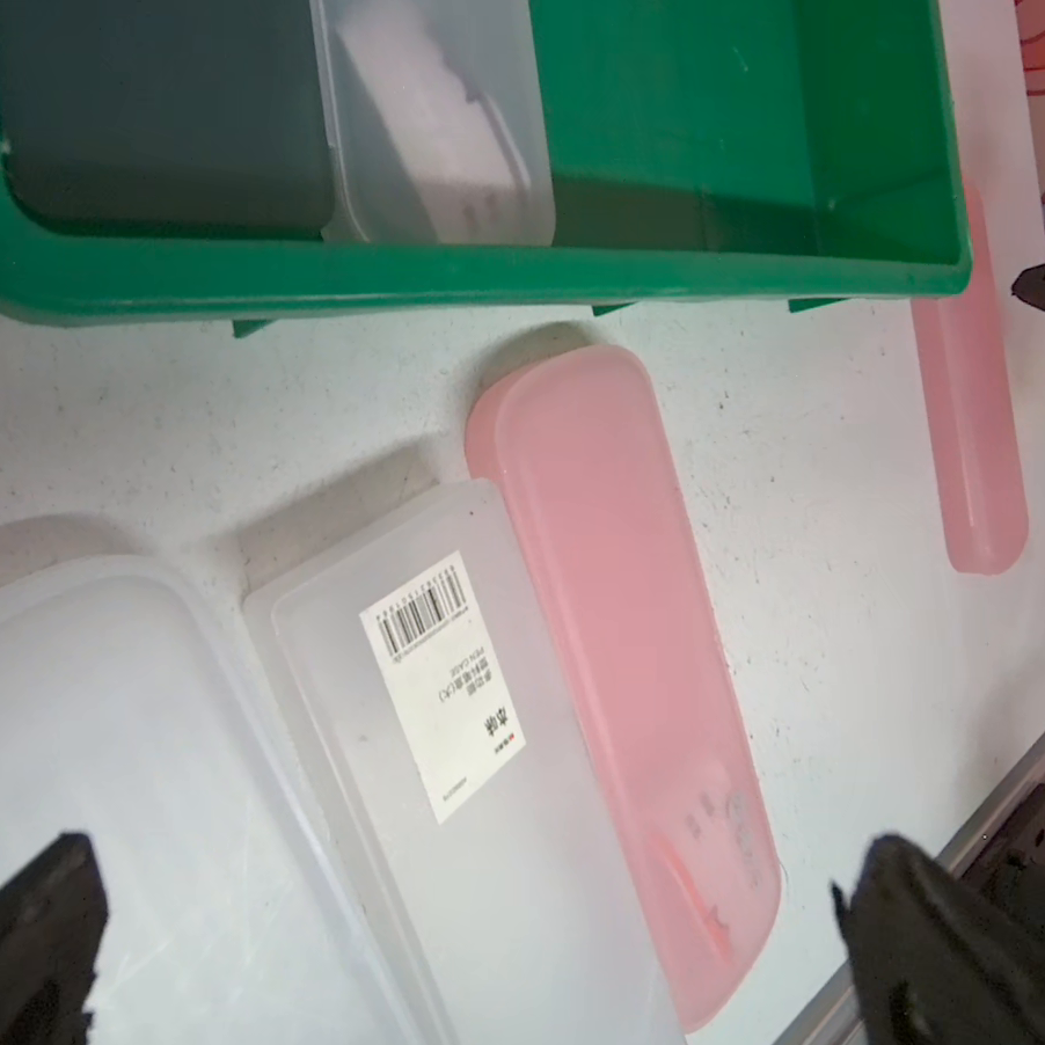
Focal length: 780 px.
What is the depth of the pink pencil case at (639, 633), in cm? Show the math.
Actual size: about 21.3 cm
Edge pixels: (537, 364), (761, 950)
Apparent size = sqrt((761 - 537)^2 + (950 - 364)^2) = 627 px
Distance from the camera = focal length * actual size / apparent size = 780 * 21.3 / 627 = 26.5 cm
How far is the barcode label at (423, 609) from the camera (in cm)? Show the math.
Actual size: about 2.5 cm
Edge pixels: (384, 640), (462, 581)
Apparent size = sqrt((462 - 384)^2 + (640 - 581)^2) = 98 px
Distance from the camera = focal length * actual size / apparent size = 780 * 2.5 / 98 = 19.9 cm
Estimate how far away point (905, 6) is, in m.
0.336
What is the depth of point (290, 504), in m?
0.202
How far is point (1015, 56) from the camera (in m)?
0.567
